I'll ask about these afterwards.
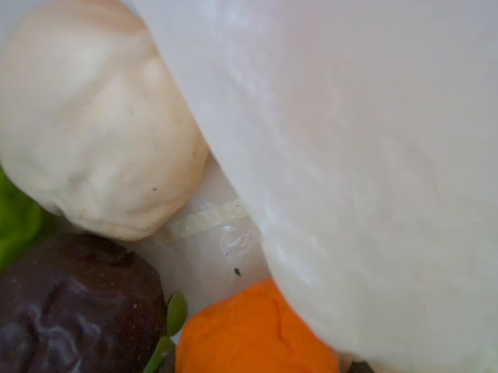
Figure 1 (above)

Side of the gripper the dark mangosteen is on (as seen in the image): left
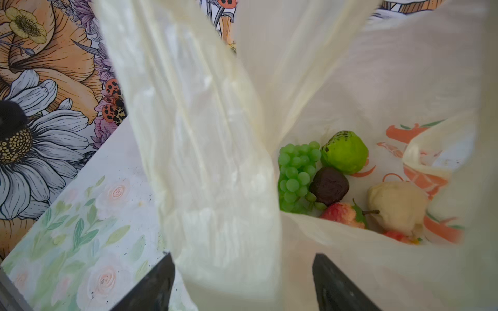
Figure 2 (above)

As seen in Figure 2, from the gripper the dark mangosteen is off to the right.
